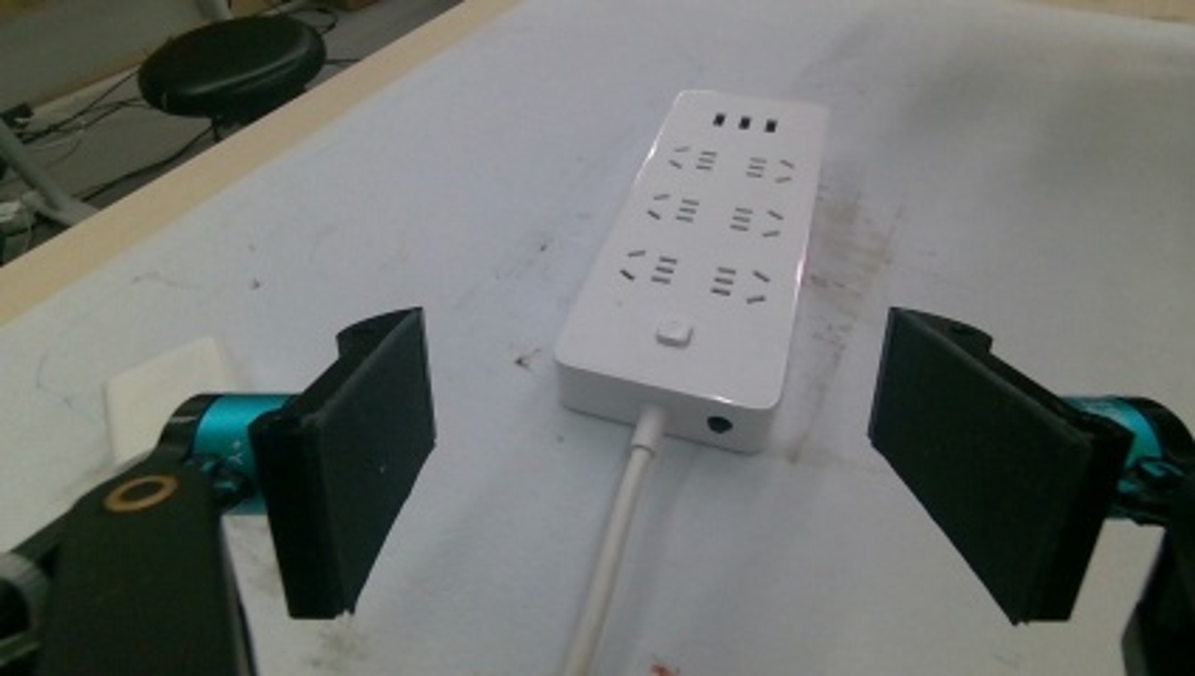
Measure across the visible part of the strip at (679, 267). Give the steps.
Actual size ≈ 8.5 cm
Edges: (599, 255), (799, 287)
Size in pixels = sqrt((799 - 599)^2 + (287 - 255)^2) = 203 px
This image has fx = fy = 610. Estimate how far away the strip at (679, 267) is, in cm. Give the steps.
Distance from the camera = focal length * actual size / size in pixels = 610 * 8.5 / 203 = 25.5 cm
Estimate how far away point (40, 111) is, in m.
1.902
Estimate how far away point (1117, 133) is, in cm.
35.9
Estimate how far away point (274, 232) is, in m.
0.342
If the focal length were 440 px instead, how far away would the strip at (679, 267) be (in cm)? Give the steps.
Distance from the camera = focal length * actual size / size in pixels = 440 * 8.5 / 203 = 18.4 cm
